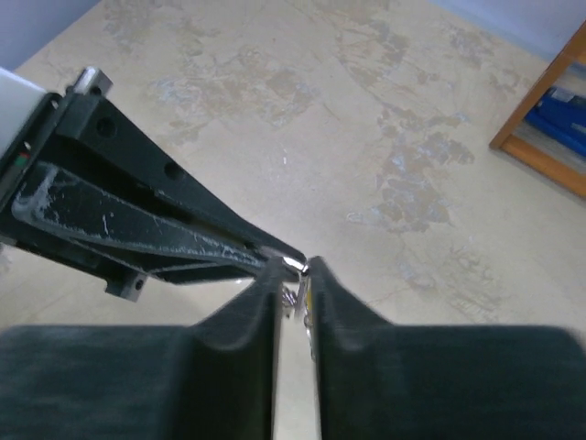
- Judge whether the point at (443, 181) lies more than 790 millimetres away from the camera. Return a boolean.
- false
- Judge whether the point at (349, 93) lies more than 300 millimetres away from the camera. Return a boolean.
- true
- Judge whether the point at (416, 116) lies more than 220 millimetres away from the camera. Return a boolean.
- true
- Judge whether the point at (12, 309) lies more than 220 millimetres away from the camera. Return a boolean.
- true
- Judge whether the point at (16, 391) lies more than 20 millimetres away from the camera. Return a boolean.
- true
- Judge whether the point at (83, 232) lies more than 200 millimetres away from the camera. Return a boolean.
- false
